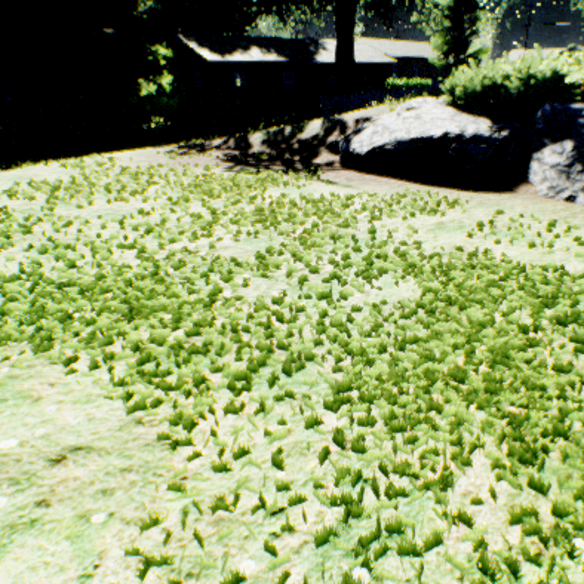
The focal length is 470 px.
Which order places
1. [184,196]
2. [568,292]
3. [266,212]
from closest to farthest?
[568,292] → [266,212] → [184,196]

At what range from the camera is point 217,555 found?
220 cm

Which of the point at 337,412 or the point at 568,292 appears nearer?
the point at 337,412

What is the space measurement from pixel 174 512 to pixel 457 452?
1.46 meters

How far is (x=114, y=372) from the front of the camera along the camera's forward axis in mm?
3475

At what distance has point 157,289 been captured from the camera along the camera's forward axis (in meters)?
4.69

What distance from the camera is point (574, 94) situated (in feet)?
25.7

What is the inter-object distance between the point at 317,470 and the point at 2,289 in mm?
3824

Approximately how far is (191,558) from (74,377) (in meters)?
1.78

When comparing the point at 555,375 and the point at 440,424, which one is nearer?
the point at 440,424

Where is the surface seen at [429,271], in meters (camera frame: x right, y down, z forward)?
(1.45, -0.22, 4.80)

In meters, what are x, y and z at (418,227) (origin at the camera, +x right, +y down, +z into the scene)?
(1.74, -0.88, 6.21)

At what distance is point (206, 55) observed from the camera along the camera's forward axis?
38838 millimetres

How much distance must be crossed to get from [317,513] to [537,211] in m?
6.06

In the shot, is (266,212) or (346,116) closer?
(266,212)

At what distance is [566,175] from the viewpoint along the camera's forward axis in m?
7.19

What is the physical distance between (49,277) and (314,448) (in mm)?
3553

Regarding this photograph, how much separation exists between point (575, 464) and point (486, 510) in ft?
1.94

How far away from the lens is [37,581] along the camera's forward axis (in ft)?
7.08

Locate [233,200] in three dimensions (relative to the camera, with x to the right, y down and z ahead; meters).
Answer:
(-0.91, -1.51, 7.88)

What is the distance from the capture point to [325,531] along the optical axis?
217 cm

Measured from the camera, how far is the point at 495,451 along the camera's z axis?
8.40 ft

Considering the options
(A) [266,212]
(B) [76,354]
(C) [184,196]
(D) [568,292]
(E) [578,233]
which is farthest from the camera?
(C) [184,196]
